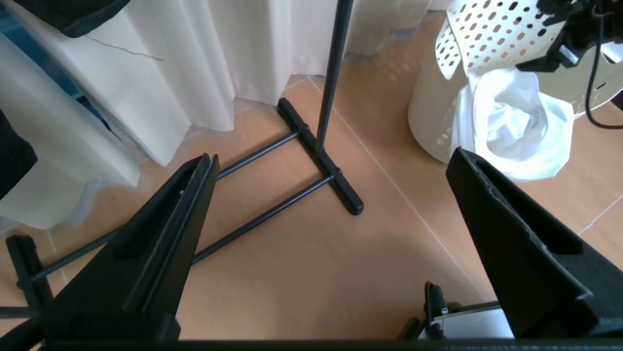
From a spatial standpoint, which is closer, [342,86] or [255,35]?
[255,35]

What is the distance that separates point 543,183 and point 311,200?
68.1cm

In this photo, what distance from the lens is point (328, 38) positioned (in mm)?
861

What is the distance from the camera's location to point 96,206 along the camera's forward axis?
83.7cm

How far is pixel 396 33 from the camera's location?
3.720 feet

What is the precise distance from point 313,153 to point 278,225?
22.4cm

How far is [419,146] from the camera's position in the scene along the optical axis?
0.951 metres

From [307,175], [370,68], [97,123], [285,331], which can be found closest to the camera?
[97,123]

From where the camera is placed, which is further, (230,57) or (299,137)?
(299,137)

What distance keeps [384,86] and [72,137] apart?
84.8 cm

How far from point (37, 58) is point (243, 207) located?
1.674 feet

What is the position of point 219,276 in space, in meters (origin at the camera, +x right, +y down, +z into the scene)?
(-0.215, 0.250, 0.786)

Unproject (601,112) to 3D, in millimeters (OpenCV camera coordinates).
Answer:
(960, -202, 1034)

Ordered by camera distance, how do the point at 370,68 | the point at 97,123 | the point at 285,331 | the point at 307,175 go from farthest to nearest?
the point at 370,68 > the point at 307,175 > the point at 285,331 > the point at 97,123

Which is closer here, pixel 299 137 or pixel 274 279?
pixel 274 279

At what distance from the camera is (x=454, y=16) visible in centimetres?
78.3

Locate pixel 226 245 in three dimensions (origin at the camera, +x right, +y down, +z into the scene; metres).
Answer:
(-0.206, 0.179, 0.815)

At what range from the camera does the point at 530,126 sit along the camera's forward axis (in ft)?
1.991

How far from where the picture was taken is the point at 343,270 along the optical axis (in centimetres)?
80.4

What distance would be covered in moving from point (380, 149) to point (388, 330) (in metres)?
0.481

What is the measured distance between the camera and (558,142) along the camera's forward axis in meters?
0.579

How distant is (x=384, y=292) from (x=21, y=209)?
832mm

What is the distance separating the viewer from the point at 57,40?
0.438m
